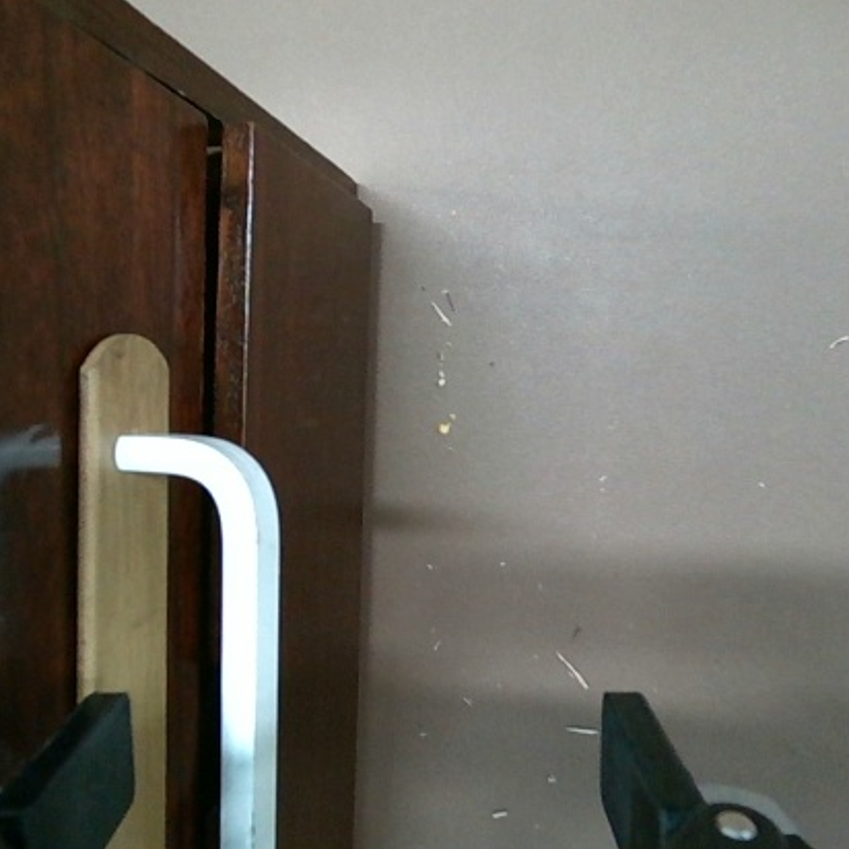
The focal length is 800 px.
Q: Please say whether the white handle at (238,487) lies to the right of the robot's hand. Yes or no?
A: no
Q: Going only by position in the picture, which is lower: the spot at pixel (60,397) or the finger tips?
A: the finger tips
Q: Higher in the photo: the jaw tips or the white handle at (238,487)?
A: the white handle at (238,487)
